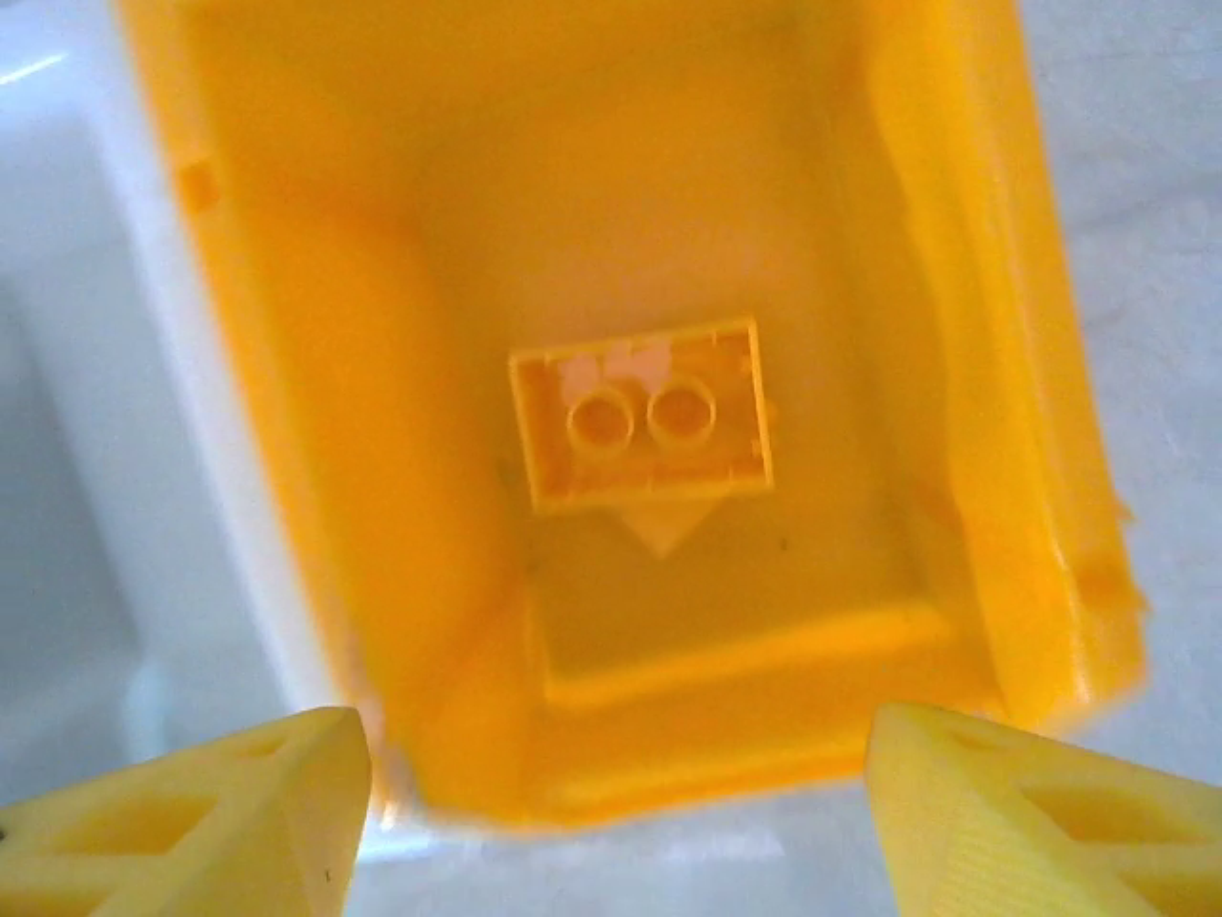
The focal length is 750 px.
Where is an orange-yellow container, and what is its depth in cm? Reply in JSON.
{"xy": [976, 285], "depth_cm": 11.0}
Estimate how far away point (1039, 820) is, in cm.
6.3
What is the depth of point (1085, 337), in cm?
16.9
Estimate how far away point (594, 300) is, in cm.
18.1
